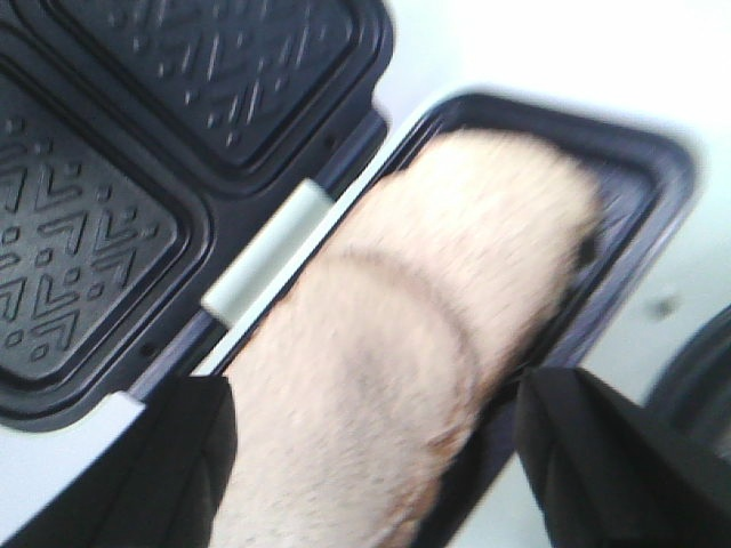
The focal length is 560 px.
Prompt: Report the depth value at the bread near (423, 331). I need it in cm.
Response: The bread near (423, 331) sits about 19.1 cm away.

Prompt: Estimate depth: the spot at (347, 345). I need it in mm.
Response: Estimated at 199 mm.

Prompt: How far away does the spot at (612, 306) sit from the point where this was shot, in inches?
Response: Roughly 7.6 in from the viewpoint.

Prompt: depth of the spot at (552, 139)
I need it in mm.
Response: 239 mm from the camera.

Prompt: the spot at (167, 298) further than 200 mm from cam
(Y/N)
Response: Y

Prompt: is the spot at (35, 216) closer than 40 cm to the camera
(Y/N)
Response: Y

